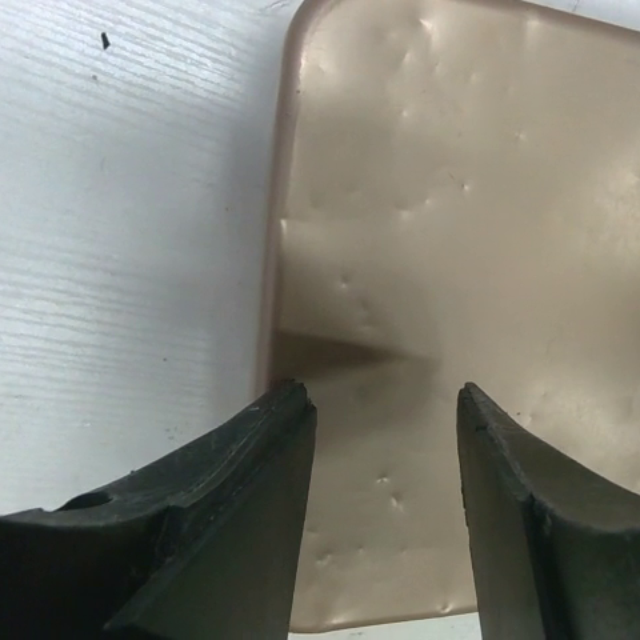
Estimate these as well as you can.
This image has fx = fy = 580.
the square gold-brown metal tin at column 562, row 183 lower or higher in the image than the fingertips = higher
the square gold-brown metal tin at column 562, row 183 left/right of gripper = right
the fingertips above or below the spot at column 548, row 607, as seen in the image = above
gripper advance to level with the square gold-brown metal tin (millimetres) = 46
